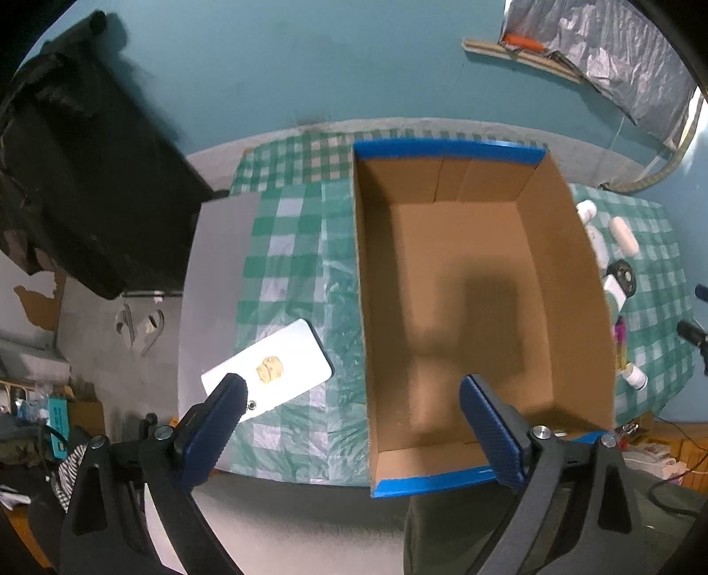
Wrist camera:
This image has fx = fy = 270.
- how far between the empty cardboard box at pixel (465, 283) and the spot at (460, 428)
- approx. 167 millimeters
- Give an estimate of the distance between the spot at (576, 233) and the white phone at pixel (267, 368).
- approx. 371 millimeters
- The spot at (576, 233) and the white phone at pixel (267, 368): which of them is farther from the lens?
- the white phone at pixel (267, 368)
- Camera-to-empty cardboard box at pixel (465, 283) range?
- approx. 300 millimeters
